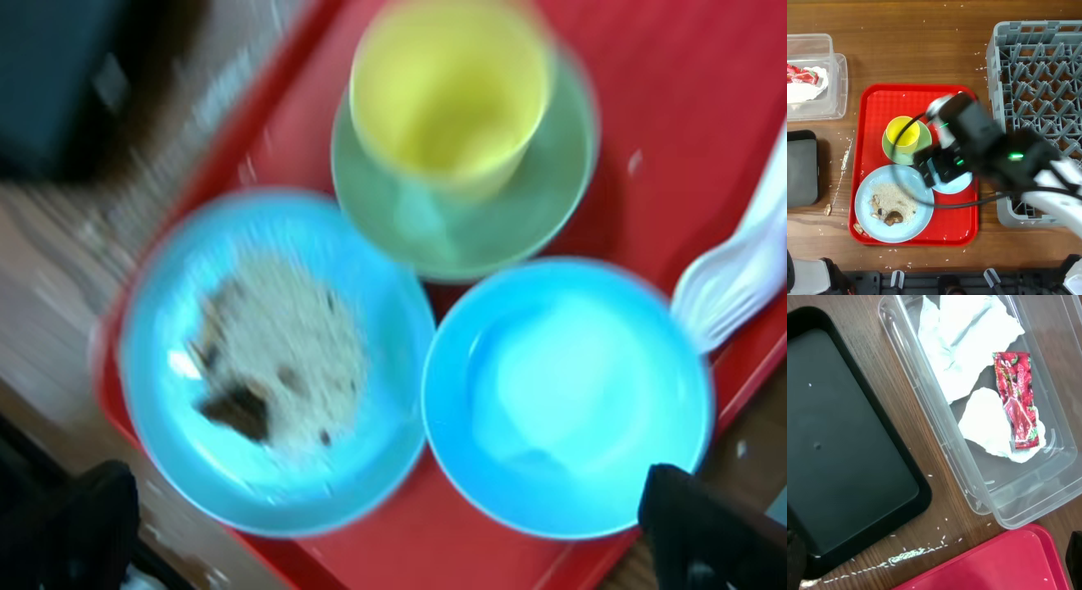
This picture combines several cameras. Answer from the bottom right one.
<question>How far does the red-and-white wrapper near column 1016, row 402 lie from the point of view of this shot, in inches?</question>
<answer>14.7 inches</answer>
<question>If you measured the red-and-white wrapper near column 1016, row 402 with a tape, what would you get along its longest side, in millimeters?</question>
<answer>137 millimeters</answer>
